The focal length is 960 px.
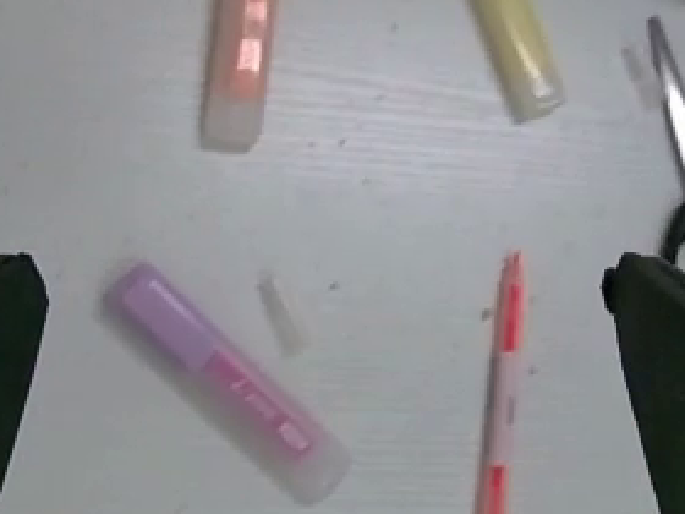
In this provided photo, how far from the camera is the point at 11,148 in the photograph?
37.7 centimetres

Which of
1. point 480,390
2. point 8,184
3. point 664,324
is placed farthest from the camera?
point 480,390

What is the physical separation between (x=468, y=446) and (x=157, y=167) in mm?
176

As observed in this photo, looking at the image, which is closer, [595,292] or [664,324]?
[664,324]

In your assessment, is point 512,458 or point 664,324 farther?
point 512,458

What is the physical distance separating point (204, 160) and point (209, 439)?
0.368 feet

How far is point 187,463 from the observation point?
15.03 inches

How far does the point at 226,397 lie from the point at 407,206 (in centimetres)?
11.4

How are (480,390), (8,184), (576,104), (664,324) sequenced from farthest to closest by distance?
(576,104)
(480,390)
(8,184)
(664,324)

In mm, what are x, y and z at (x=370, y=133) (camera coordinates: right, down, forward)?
(13, -55, 421)

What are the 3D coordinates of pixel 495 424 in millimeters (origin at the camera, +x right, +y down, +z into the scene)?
(66, 71, 418)

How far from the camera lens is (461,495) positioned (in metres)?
0.412

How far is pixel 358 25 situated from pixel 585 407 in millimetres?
199

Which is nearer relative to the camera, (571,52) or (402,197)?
(402,197)

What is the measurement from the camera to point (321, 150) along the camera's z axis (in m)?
0.414

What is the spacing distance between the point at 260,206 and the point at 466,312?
0.101 m

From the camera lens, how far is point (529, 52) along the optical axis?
17.22 inches

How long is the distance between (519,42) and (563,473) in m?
0.195

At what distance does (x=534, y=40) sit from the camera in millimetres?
439

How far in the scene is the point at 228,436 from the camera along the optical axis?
0.387 m

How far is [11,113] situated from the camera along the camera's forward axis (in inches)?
14.90

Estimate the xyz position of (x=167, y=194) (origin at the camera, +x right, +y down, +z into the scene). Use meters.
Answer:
(-0.071, -0.026, 0.393)

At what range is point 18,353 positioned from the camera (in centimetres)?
14.4
